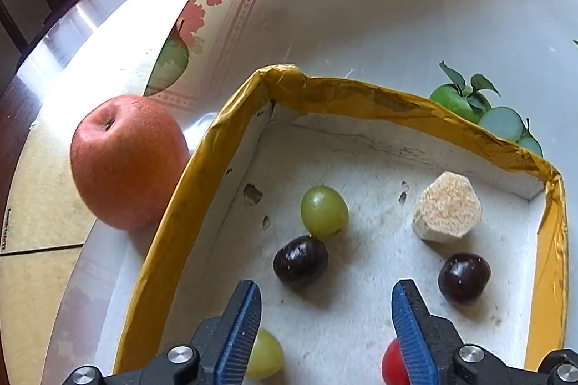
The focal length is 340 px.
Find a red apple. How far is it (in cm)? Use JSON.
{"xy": [127, 147], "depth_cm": 14.1}
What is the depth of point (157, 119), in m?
0.155
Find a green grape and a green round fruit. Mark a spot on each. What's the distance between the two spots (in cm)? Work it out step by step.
Green grape: pixel (325, 213), depth ≈ 16.9 cm
Green round fruit: pixel (503, 122), depth ≈ 20.9 cm
Offset across the image ≈ 13.7 cm
Depth offset = 20.9 - 16.9 = 4.0 cm
Straight-line distance = sqrt(offset across the image^2 + depth offset^2) = sqrt(13.7^2 + 4.0^2) = 14.3 cm
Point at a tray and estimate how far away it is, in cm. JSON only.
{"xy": [291, 130], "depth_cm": 20.2}
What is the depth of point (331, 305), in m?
0.172
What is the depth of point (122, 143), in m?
0.139
